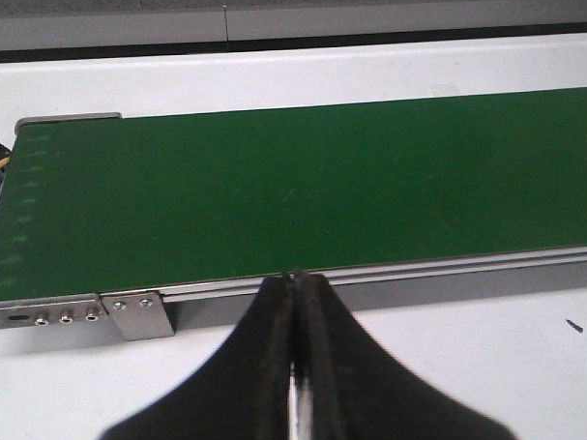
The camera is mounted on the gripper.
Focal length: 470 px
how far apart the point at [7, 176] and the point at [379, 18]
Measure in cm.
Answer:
About 39.9 centimetres apart.
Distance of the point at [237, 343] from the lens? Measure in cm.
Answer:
It's about 8.3 centimetres away.
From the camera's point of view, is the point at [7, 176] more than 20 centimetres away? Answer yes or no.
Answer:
Yes
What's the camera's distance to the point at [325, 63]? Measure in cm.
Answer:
That's 51.9 centimetres.
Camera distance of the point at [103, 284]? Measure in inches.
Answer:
The camera is 11.4 inches from the point at [103, 284].
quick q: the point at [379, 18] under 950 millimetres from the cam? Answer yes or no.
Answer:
Yes
